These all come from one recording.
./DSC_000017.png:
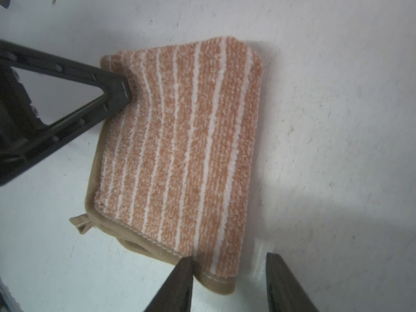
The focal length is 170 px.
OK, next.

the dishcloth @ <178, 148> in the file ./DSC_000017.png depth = 11 centimetres
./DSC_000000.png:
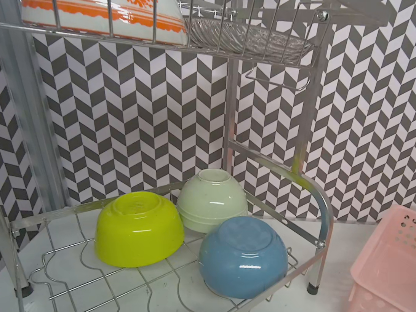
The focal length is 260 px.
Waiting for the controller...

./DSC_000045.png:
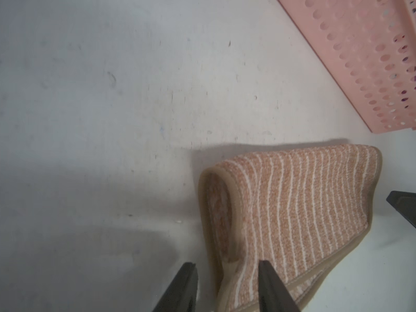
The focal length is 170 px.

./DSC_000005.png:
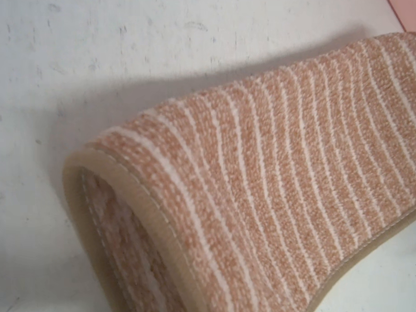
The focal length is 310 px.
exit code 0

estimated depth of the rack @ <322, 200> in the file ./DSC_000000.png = 32 centimetres
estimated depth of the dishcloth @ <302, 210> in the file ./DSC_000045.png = 16 centimetres
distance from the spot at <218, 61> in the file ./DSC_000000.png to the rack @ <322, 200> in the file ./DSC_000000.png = 29 centimetres
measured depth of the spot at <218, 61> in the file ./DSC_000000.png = 48 centimetres
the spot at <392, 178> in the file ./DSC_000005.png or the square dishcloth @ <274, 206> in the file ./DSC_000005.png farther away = the spot at <392, 178> in the file ./DSC_000005.png
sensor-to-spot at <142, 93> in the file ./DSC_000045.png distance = 11 centimetres
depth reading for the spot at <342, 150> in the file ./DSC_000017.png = 9 centimetres
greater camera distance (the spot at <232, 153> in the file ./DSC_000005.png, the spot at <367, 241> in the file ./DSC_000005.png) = the spot at <367, 241> in the file ./DSC_000005.png
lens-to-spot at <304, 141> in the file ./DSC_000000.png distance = 34 centimetres
